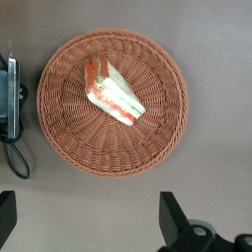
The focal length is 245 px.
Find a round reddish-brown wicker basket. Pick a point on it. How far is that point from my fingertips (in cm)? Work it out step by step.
Where the fingertips would meet: pixel (89, 194), depth ≈ 16.3 cm
Round reddish-brown wicker basket: pixel (69, 131), depth ≈ 53.8 cm
Ahead = object depth - fingertip depth = 53.8 - 16.3 = 37.5 cm
Right of the fingertips ≈ -7.3 cm
Down from the fingertips ≈ -1.9 cm
Total distance = sqrt(ahead^2 + right^2 + down^2) = sqrt(37.5^2 + (-7.3)^2 + (-1.9)^2) = 38.3 cm
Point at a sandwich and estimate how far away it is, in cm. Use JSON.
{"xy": [112, 91], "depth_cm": 39.3}
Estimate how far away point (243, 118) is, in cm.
50.4
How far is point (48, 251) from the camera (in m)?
0.66
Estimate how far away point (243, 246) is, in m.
0.09
